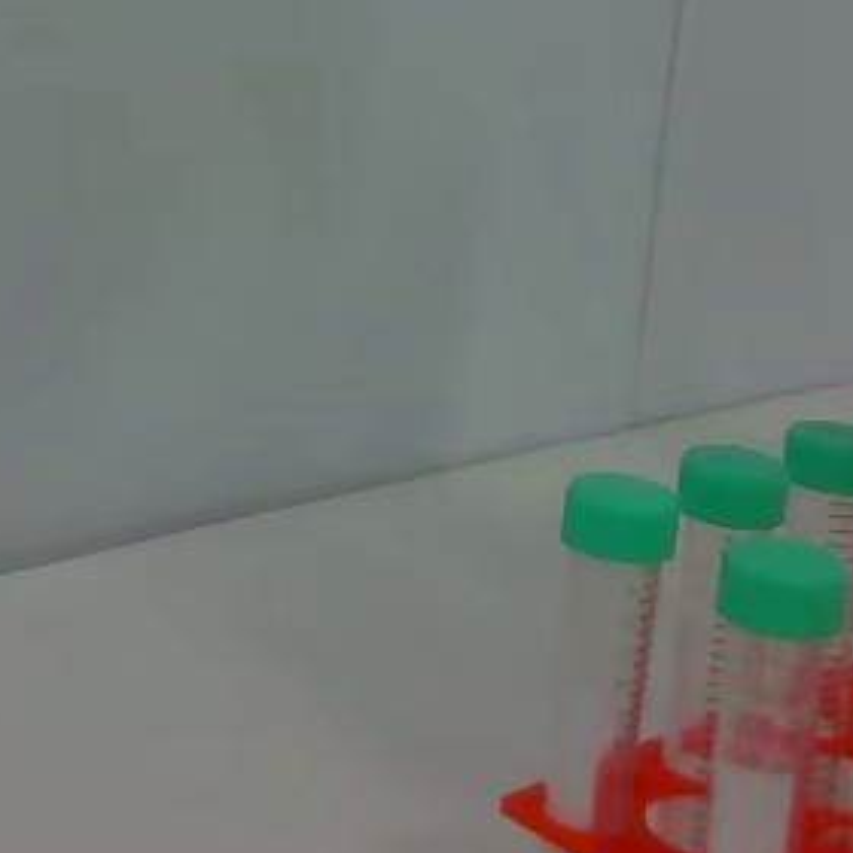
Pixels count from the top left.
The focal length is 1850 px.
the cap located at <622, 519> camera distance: 34.4 centimeters
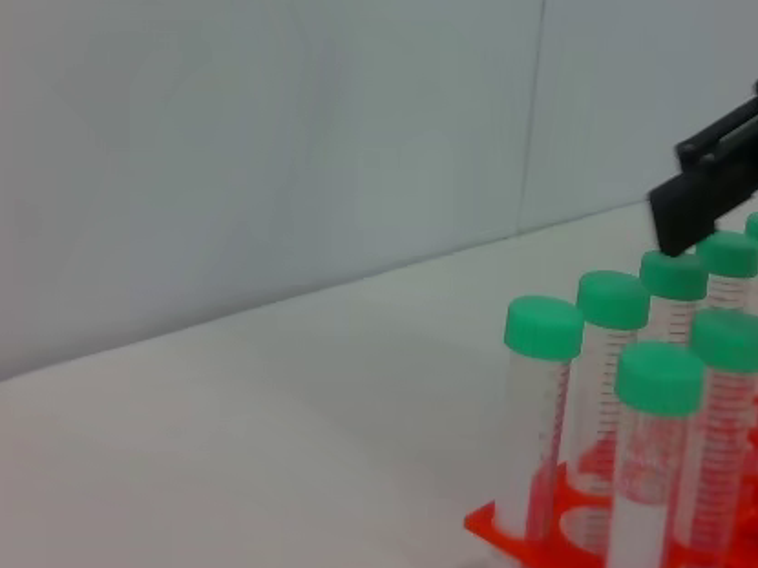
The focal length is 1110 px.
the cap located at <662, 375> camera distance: 27.8 centimeters
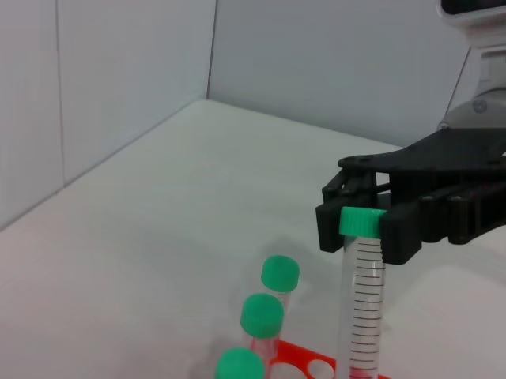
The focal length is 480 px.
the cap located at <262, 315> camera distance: 23.5 centimeters
